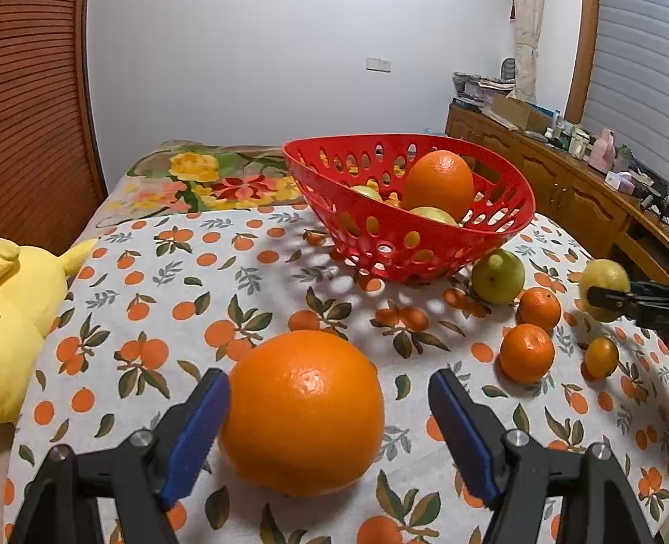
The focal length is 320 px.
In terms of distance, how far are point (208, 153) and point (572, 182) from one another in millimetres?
1628

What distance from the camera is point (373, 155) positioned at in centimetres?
37.1

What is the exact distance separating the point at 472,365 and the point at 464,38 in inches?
96.27

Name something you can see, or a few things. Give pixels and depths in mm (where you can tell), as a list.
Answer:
- green fruit [499,277]: 247 mm
- floral blanket [210,178]: 1079 mm
- large orange [303,411]: 108 mm
- red perforated basket [505,215]
- wooden sideboard [567,178]: 1170 mm

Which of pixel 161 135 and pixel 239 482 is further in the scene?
pixel 161 135

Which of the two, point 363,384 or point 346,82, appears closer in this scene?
point 363,384

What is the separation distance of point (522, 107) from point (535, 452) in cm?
195.5

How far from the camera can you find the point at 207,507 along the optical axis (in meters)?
0.126

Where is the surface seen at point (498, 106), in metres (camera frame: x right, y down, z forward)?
(1.001, -1.028, 1.568)

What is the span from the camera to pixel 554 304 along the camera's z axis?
235 millimetres

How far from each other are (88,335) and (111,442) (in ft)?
0.343

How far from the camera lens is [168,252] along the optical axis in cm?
29.7

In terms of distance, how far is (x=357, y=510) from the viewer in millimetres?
135

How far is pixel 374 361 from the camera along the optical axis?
0.715 ft

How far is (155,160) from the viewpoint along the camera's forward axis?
104.8cm

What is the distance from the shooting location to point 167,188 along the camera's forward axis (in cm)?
94.9

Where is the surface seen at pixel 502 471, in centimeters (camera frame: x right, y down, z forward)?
(4.3, 5.0, 6.0)

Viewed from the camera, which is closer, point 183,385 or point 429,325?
point 183,385
